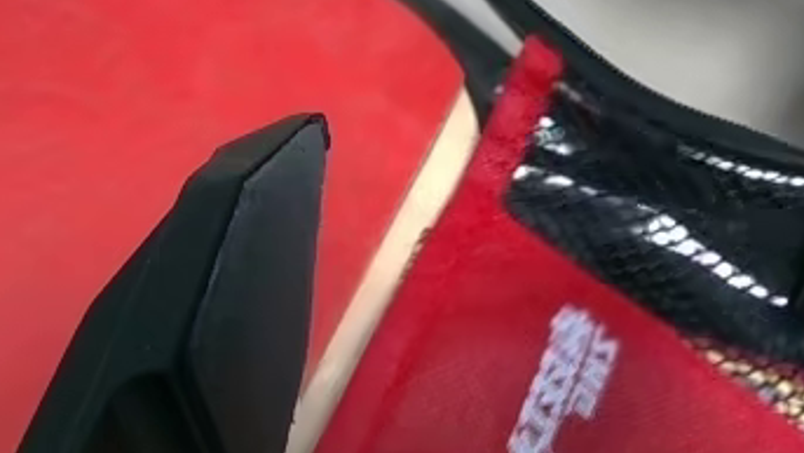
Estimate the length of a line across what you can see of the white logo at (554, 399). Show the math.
Real size: about 1.5 cm
Opposite edges: (528, 390), (594, 414)
Size in the image = sqrt((594 - 528)^2 + (414 - 390)^2) = 70 px
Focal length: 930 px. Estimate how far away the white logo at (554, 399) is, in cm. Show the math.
Depth = focal length * real size / size in the image = 930 * 1.5 / 70 = 19.9 cm
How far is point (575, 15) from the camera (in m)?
0.31
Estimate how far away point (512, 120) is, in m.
0.24
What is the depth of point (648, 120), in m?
0.24
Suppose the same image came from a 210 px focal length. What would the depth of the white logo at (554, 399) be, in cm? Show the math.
Depth = focal length * real size / size in the image = 210 * 1.5 / 70 = 4.5 cm
